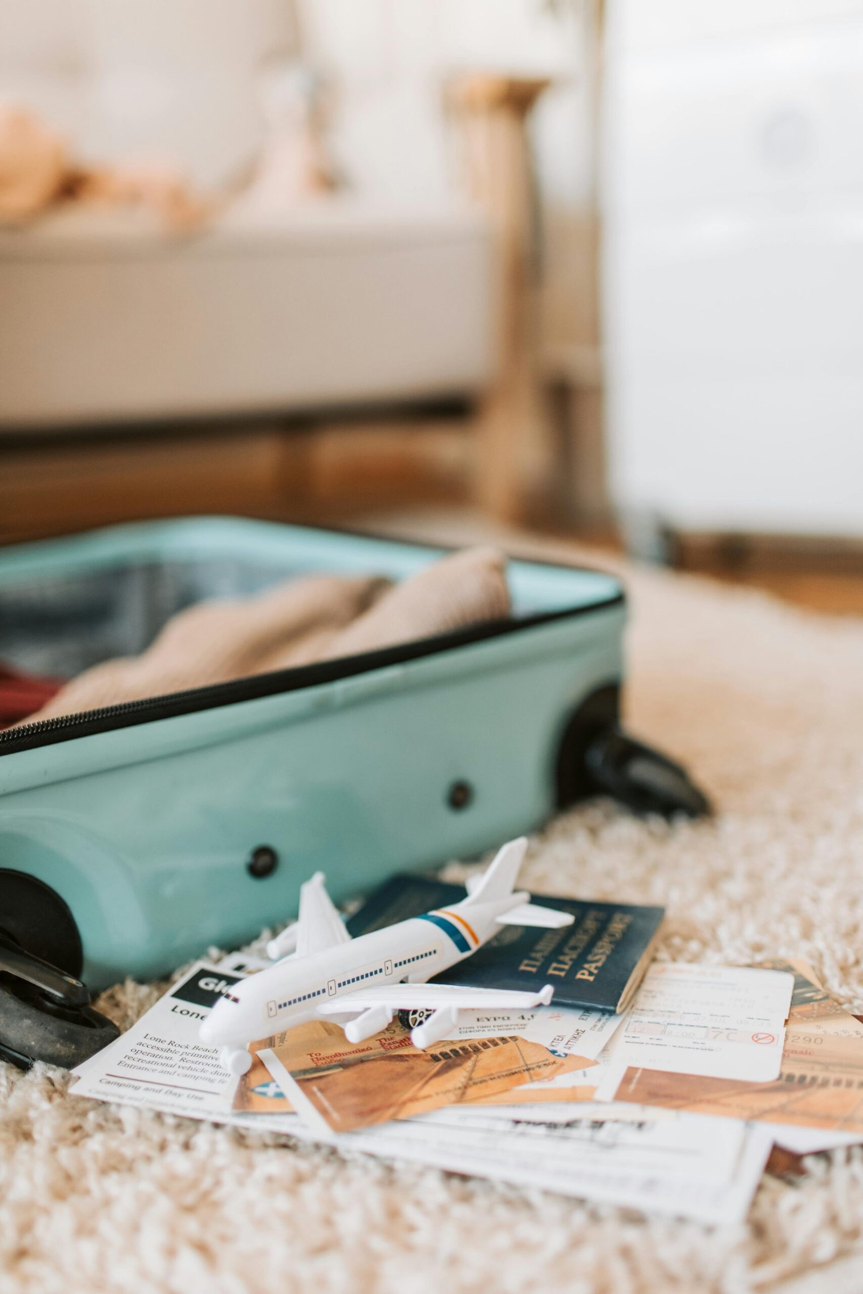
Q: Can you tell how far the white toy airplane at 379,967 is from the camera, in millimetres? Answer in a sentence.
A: Along the camera's viewing axis, the white toy airplane at 379,967 is 664 millimetres out.
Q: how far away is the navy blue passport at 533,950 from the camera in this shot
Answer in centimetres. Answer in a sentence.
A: Measured from the camera, the navy blue passport at 533,950 is 71.7 centimetres away.
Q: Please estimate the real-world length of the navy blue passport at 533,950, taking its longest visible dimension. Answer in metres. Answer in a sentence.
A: The longest side of the navy blue passport at 533,950 is approximately 0.122 metres.
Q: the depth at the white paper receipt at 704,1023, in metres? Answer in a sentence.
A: The white paper receipt at 704,1023 has a depth from the camera of 0.671 metres.
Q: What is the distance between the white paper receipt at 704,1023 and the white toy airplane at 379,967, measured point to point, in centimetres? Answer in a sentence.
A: Going straight from the white paper receipt at 704,1023 to the white toy airplane at 379,967 covers 12.8 centimetres.
